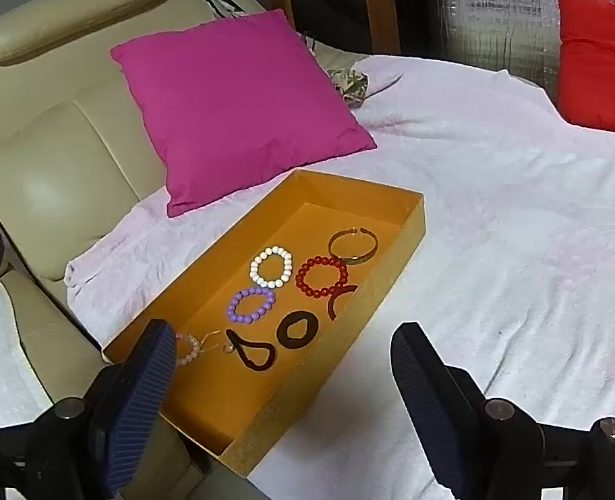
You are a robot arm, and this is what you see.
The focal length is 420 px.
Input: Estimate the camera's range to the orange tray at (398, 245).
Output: Looks like 45.0 centimetres.
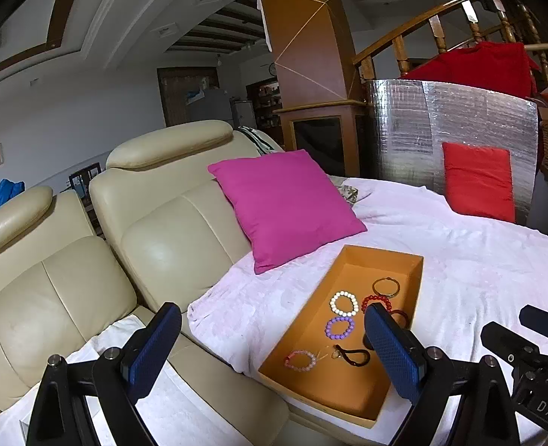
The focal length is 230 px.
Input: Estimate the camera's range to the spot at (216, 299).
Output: Looks like 55.3 centimetres.
